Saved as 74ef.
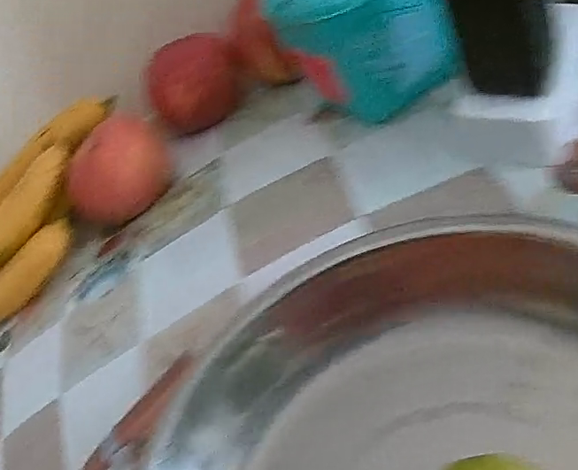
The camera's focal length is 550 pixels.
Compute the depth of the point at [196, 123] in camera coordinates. 386 millimetres
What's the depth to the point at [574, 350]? 166 millimetres
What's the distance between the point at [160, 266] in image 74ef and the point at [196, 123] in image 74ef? 121 millimetres
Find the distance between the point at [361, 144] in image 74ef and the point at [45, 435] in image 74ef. 244 millimetres
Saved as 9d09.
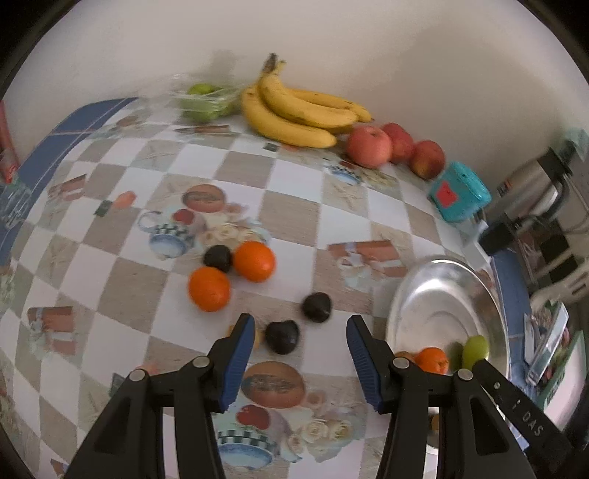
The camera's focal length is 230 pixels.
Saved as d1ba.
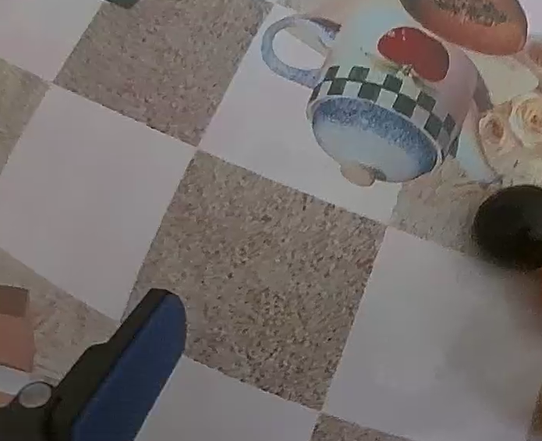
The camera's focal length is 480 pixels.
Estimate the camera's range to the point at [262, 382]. 138 millimetres
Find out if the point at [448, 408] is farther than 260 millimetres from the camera no
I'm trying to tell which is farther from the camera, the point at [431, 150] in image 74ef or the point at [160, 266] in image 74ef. the point at [160, 266] in image 74ef
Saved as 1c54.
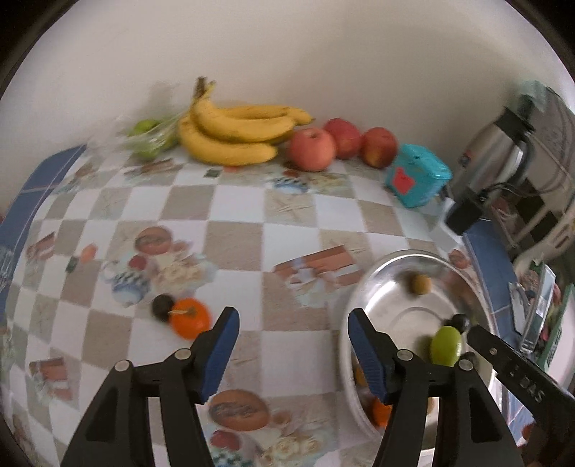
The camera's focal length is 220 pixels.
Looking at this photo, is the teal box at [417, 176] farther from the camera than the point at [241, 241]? yes
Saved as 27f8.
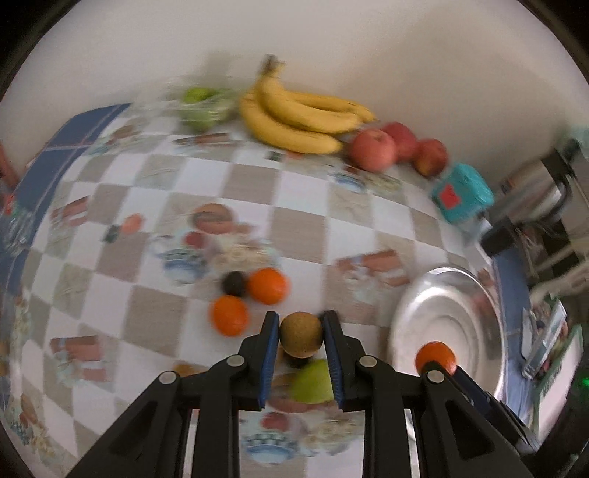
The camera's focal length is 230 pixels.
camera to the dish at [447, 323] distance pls 248 millimetres
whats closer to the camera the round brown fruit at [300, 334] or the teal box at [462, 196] the round brown fruit
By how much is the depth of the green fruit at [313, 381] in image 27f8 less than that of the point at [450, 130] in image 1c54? 205 millimetres
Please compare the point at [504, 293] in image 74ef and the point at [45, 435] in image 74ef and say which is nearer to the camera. the point at [504, 293] in image 74ef
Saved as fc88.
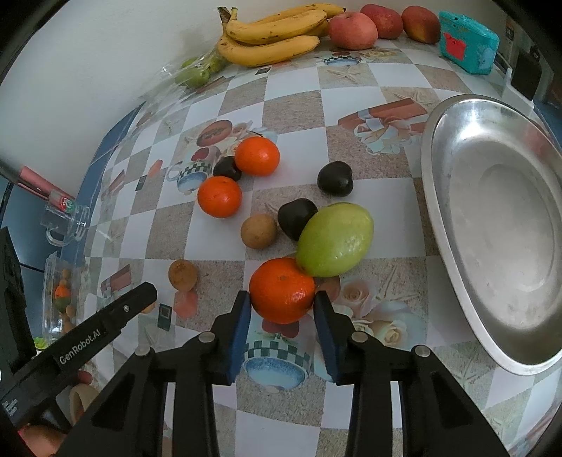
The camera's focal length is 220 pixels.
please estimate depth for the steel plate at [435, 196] 98 millimetres
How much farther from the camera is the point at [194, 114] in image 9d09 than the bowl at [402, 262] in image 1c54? 55 millimetres
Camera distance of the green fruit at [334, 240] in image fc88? 106 millimetres
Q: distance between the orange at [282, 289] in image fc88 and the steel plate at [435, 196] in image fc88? 102 millimetres
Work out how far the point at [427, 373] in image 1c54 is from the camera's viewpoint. 61 millimetres
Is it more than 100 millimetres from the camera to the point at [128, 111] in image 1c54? yes
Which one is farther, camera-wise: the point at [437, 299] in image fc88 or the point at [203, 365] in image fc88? the point at [437, 299] in image fc88
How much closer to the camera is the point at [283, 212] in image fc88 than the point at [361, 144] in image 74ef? 156 millimetres
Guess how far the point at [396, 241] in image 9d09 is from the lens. 266 millimetres
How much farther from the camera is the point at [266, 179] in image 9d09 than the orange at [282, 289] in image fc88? 149 millimetres
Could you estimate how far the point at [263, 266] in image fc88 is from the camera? 122 millimetres
